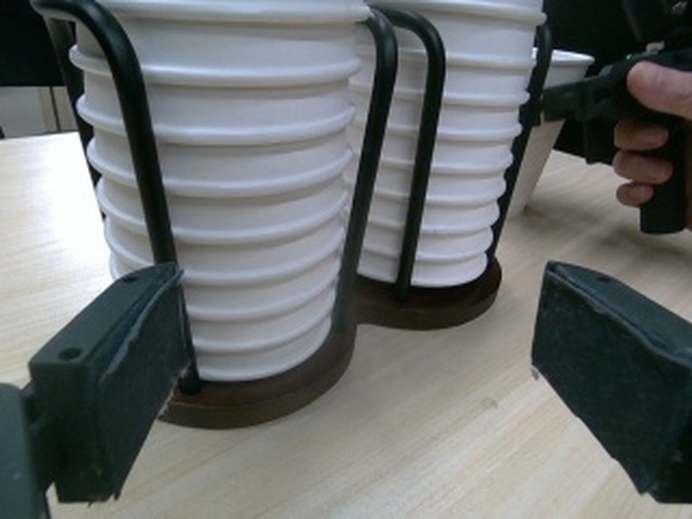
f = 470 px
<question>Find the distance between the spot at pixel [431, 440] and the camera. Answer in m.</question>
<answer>0.166</answer>
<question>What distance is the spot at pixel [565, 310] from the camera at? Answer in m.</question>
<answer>0.091</answer>
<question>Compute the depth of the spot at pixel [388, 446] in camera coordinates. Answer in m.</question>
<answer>0.161</answer>
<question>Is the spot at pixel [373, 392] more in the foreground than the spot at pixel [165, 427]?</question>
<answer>no</answer>
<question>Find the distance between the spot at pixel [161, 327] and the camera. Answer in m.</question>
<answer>0.085</answer>
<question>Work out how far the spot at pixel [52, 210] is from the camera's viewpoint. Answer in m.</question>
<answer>0.287</answer>
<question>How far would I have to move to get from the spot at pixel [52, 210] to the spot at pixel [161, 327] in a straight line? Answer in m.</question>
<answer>0.258</answer>
